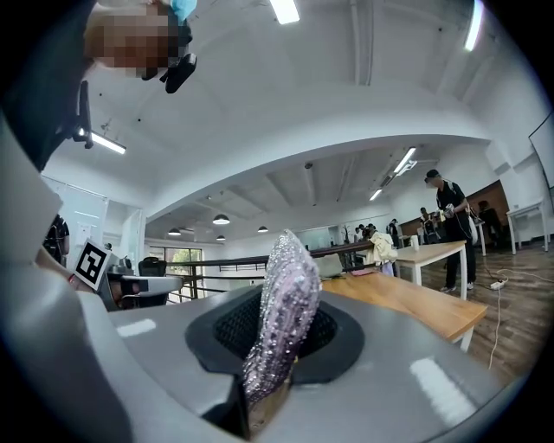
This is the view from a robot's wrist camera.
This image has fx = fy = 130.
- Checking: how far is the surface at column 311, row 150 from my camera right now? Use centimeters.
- 143.3 centimeters
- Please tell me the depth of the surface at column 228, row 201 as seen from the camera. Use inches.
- 197.1 inches
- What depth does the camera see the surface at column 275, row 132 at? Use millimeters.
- 1680 millimeters
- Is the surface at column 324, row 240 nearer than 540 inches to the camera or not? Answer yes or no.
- yes
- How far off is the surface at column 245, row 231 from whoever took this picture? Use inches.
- 268.6 inches
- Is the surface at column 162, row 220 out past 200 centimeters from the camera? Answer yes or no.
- yes
